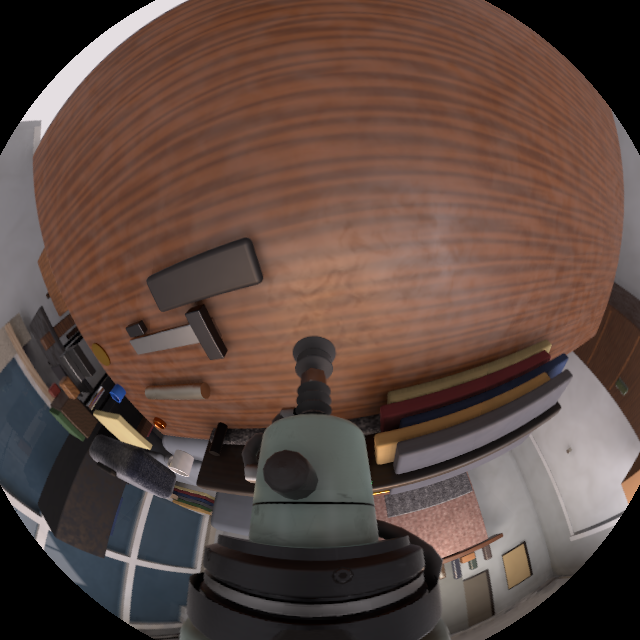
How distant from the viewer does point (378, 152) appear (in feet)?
0.606

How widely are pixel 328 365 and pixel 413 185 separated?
0.229 m

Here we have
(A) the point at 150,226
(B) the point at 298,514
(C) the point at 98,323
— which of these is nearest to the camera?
(B) the point at 298,514

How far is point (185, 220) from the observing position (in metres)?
0.217

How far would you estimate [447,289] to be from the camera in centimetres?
27.2

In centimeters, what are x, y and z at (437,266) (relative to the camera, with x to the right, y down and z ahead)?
(15.7, -7.2, 25.5)

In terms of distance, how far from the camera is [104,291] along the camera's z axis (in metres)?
0.258

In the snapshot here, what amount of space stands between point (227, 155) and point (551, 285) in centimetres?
60.3

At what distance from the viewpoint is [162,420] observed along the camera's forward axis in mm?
459

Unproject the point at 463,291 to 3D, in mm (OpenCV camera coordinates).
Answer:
(215, -43, 274)

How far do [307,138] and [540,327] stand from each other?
58.1 centimetres

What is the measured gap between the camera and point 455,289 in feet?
0.893

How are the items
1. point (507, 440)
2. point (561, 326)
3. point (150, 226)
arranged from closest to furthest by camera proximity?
1. point (150, 226)
2. point (507, 440)
3. point (561, 326)

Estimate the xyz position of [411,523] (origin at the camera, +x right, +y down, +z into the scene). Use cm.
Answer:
(101.4, 225.5, 148.8)

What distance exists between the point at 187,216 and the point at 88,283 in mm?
296

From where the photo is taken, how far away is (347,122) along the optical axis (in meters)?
0.166

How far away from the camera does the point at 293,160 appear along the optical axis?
7.51 inches

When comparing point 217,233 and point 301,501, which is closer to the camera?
point 301,501

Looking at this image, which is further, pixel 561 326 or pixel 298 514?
pixel 561 326

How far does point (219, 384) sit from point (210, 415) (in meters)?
0.133

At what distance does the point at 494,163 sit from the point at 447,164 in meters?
0.087

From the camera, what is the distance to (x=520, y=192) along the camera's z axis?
18.5cm

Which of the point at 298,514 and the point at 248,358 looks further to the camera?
the point at 248,358
